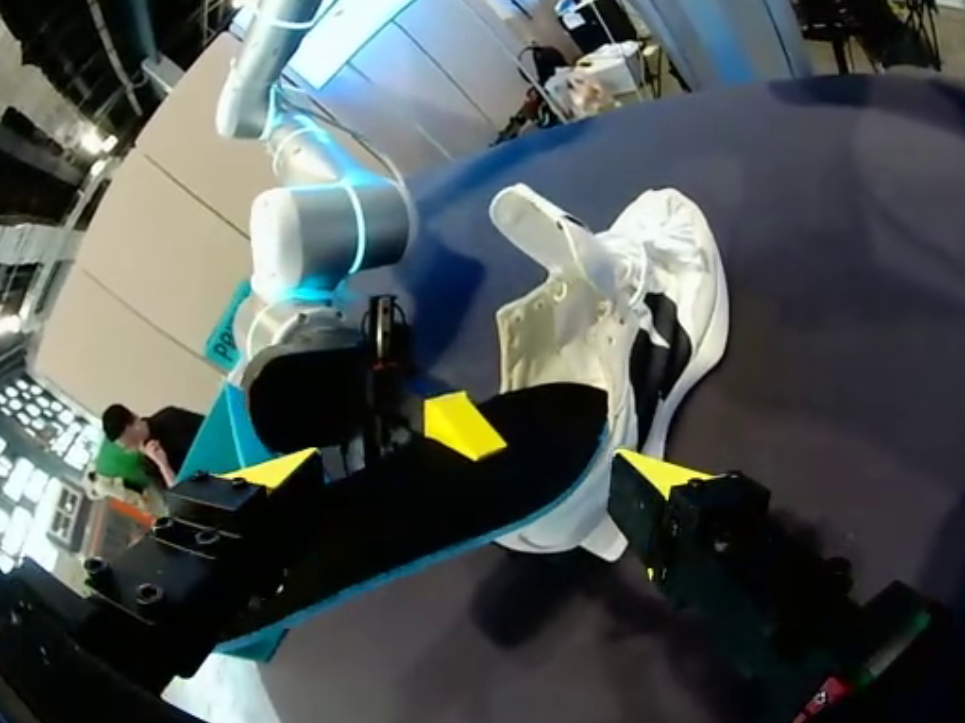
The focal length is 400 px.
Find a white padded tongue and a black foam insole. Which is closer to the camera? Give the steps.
White padded tongue: at (537, 225), depth ≈ 21.2 cm
Black foam insole: at (423, 503), depth ≈ 13.7 cm
Compare the depths: 13.7 < 21.2
Closer: black foam insole
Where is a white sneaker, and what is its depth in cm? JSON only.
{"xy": [626, 319], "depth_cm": 20.0}
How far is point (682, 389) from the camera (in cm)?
23.4
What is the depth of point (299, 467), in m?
0.089
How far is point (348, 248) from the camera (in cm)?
36.4
